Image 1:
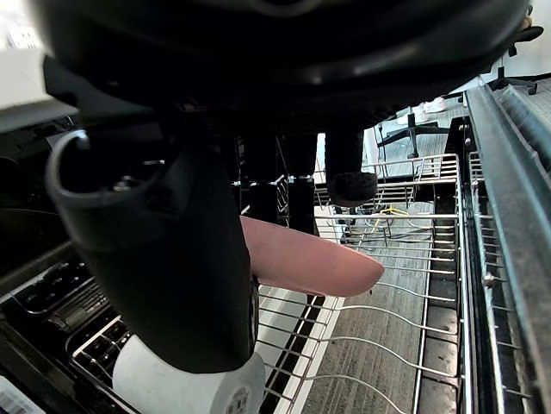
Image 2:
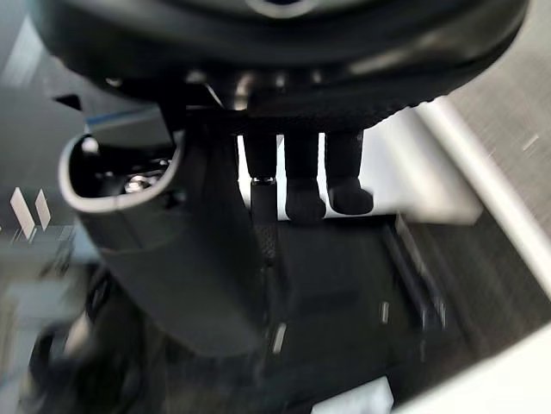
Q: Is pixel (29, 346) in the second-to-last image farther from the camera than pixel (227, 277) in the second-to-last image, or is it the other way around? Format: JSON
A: {"estimate": "pixel (29, 346) in the second-to-last image"}
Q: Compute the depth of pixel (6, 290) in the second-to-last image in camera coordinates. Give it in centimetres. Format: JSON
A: {"estimate_cm": 23.7}
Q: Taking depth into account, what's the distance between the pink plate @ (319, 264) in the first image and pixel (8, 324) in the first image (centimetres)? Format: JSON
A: {"estimate_cm": 32.0}
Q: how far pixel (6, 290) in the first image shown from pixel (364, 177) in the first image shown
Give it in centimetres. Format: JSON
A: {"estimate_cm": 33.2}
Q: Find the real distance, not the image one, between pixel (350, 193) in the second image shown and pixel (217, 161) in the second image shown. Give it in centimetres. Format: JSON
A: {"estimate_cm": 7.6}
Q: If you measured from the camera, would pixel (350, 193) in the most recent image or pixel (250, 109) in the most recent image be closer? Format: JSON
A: {"estimate": "pixel (250, 109) in the most recent image"}
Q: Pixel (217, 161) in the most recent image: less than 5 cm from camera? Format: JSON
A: {"estimate": false}
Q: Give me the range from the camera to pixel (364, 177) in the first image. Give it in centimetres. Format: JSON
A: {"estimate_cm": 12.3}
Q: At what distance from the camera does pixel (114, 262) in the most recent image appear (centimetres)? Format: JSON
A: {"estimate_cm": 5.8}
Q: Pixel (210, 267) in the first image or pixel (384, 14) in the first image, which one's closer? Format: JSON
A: {"estimate": "pixel (384, 14) in the first image"}
